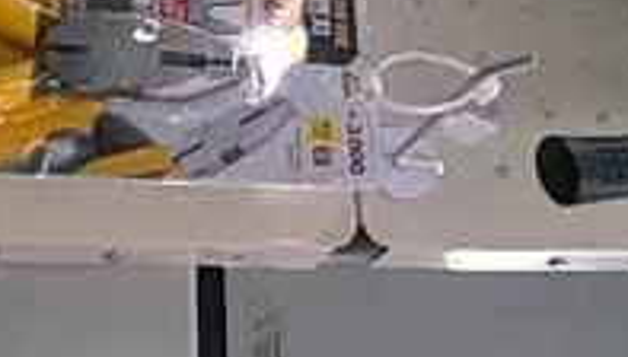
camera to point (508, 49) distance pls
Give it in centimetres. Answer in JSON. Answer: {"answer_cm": 34.9}
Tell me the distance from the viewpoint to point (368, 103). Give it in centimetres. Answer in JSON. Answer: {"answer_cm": 22.8}
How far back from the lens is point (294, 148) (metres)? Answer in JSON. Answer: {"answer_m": 0.215}
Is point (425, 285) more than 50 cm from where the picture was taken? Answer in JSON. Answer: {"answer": true}
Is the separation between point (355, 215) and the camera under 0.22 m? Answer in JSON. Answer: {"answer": false}
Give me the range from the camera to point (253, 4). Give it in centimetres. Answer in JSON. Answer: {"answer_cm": 22.2}
